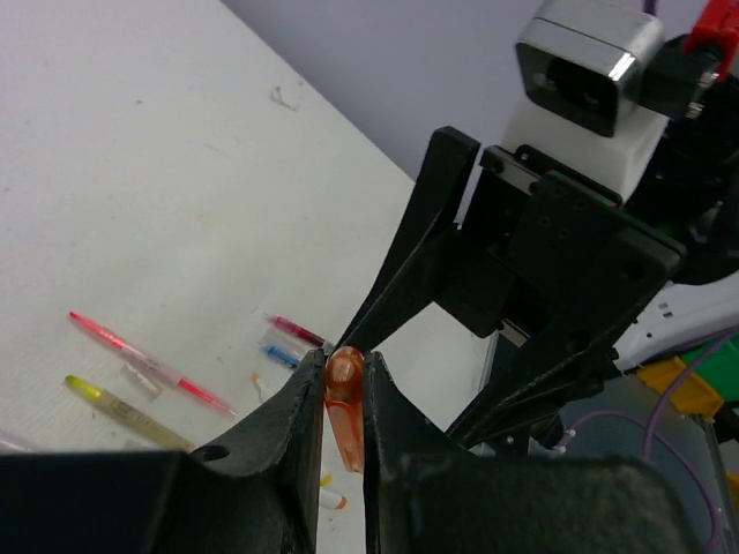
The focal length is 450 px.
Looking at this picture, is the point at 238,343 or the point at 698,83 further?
the point at 238,343

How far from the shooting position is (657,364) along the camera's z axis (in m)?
0.809

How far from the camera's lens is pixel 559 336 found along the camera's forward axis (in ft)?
0.566

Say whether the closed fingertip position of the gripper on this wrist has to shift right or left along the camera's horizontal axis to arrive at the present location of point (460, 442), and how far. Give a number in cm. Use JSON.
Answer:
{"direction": "right", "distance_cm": 4.1}

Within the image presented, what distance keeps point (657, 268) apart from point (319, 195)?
1.528 ft

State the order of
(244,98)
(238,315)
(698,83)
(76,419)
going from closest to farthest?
(698,83) < (76,419) < (238,315) < (244,98)

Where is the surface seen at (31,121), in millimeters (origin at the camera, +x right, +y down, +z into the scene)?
(-304, -140, 392)

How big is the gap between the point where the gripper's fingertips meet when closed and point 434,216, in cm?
7.9

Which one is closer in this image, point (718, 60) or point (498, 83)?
point (718, 60)

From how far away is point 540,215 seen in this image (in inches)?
7.27

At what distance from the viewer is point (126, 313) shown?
356mm

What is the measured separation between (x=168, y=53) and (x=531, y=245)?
0.544 meters

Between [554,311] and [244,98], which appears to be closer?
[554,311]

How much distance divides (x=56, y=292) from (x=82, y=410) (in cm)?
9.3

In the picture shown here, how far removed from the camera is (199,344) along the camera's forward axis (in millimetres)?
379

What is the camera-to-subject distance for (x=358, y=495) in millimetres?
392

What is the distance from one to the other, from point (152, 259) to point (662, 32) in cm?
38.7

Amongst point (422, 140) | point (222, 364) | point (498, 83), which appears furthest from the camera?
point (422, 140)

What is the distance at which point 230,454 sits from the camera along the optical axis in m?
0.069

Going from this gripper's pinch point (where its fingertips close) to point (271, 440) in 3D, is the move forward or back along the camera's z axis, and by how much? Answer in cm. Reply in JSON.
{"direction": "back", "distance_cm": 7.1}

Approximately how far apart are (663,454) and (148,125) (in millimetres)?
892

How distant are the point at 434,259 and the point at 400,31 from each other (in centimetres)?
57.6

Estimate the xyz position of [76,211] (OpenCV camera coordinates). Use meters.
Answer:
(-0.252, -0.058, 0.374)

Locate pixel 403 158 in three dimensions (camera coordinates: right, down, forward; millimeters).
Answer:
(46, -210, 776)

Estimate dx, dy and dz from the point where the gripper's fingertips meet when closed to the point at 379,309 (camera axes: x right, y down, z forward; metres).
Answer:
(0.009, -0.011, 0.055)

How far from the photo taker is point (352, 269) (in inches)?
21.25

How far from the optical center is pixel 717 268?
25.8cm
